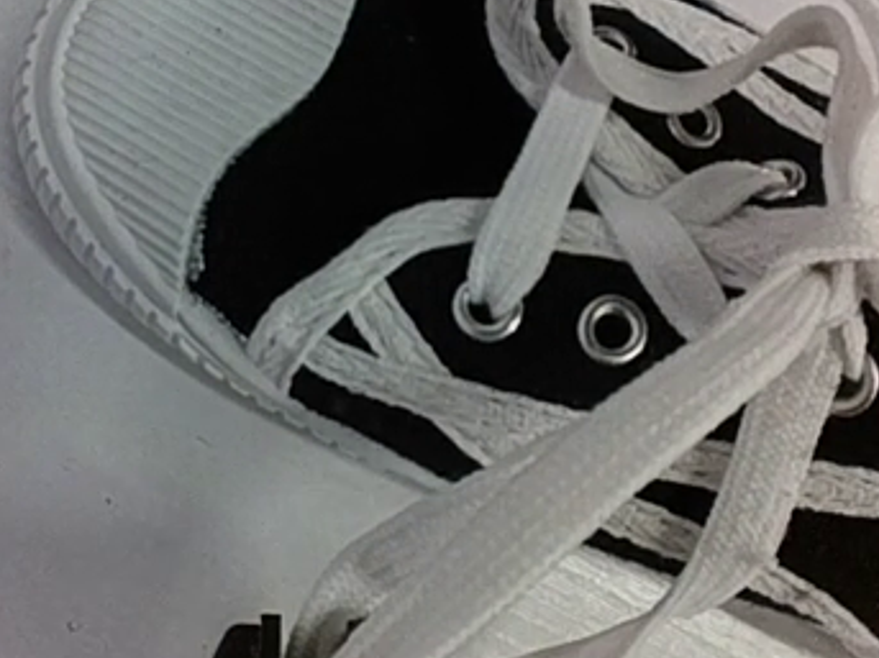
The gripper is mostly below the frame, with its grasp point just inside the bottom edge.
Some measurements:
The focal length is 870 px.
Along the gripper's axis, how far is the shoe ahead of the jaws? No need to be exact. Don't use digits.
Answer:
One inch.
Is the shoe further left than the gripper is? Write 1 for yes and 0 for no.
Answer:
0
